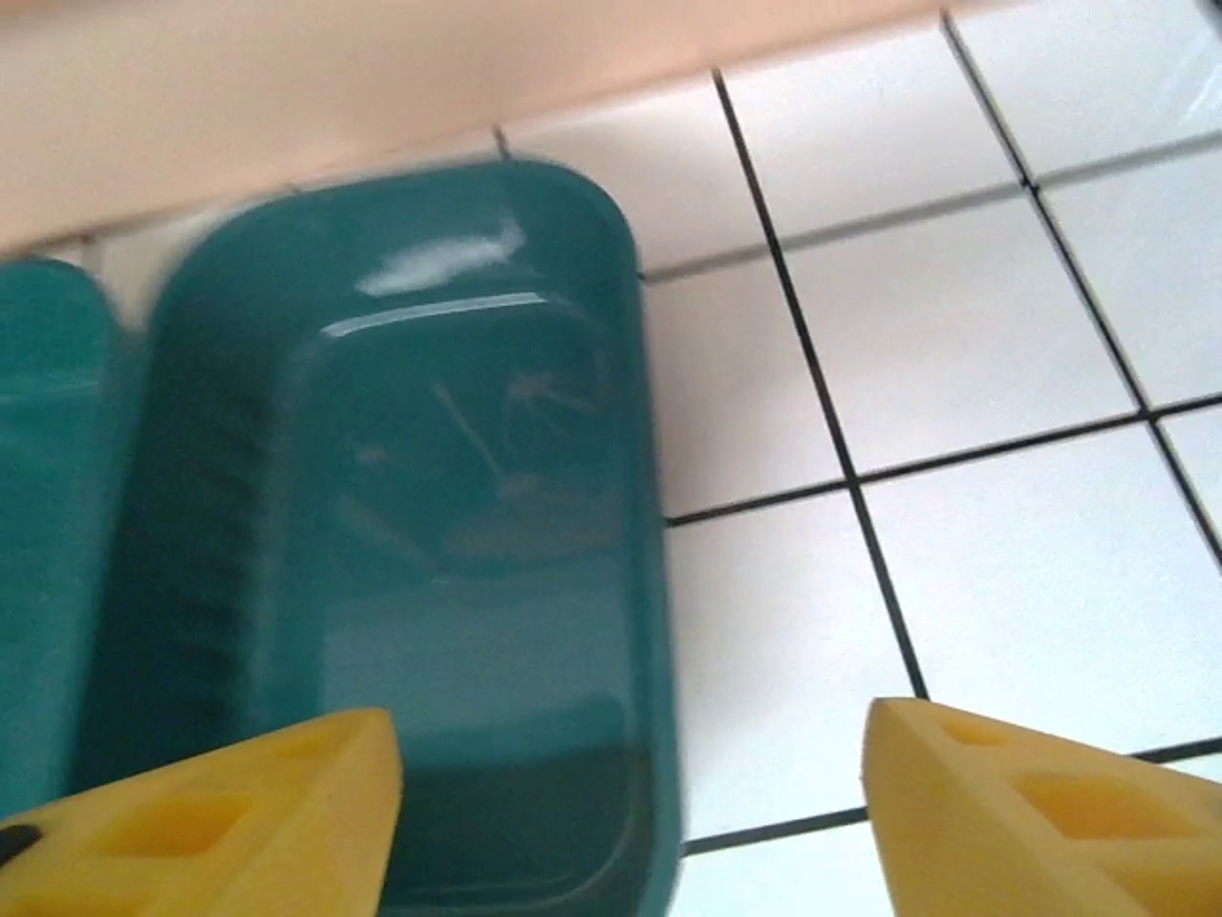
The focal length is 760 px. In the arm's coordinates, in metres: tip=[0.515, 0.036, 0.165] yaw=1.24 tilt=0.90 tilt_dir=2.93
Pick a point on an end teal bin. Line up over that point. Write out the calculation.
End teal bin: at (62, 344)
Going straight down, the gripper lands at: (681, 773)
Gap right in the picture ≈ -0.238 m
Gap up in the picture ≈ 0.160 m
Picture right, in the arm's axes = (cos(yaw), sin(yaw)) = (cos(1.24), sin(1.24)) = (0.325, 0.946)
Picture up, in the arm's axes = (-sin(yaw), cos(yaw)) = (-0.946, 0.325)
Move = gap right × picture right + gap up × picture up = -0.238 × (0.325, 0.946) + 0.160 × (-0.946, 0.325) = (-0.229, -0.173) m
Goal = tip + move = (0.515, 0.036) + (-0.229, -0.173) = (0.286, -0.137) m
Distance to move = √((-0.229)² + (-0.173)²) = 0.287 m
Lined up to begin with (within 0.02 m)? 0.287 ≥ 0.02, so no
